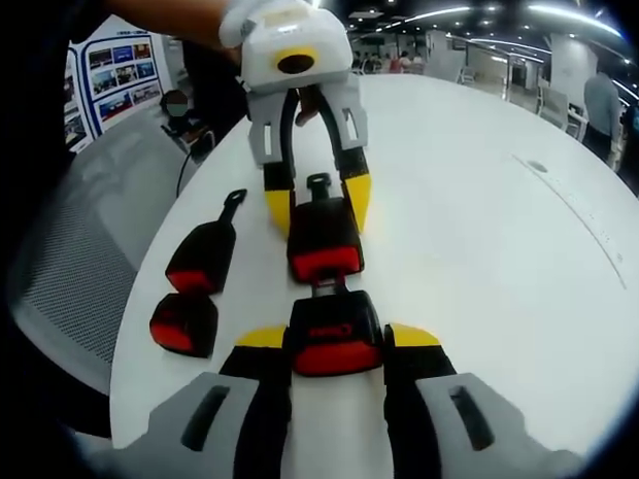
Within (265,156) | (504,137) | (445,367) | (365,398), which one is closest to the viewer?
(445,367)

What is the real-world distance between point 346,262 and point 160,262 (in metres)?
0.221

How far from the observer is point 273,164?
167mm

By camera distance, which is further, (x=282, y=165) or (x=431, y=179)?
(x=431, y=179)

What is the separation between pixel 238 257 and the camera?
7.62 inches

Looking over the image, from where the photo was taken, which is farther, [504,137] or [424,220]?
[504,137]

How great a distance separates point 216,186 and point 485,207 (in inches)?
14.39

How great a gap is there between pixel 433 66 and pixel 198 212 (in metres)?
1.848

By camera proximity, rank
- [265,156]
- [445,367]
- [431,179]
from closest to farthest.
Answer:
1. [445,367]
2. [265,156]
3. [431,179]

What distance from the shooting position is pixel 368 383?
103mm

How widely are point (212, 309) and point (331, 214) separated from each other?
0.116m

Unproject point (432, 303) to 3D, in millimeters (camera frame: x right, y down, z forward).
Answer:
(76, 44, 129)

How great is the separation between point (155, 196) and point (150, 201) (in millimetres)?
13

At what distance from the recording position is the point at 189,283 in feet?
0.495

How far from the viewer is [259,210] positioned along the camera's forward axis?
240 mm

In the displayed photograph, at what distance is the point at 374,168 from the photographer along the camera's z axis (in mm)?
263

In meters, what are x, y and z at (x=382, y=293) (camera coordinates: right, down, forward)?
(0.044, 0.037, 0.143)

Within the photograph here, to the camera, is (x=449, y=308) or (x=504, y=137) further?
(x=504, y=137)

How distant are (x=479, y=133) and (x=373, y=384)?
1.582 ft

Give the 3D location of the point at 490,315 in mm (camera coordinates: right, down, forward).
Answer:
(116, 54, 109)

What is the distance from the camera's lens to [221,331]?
0.142m

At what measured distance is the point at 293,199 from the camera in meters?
0.184

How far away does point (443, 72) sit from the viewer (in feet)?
3.392
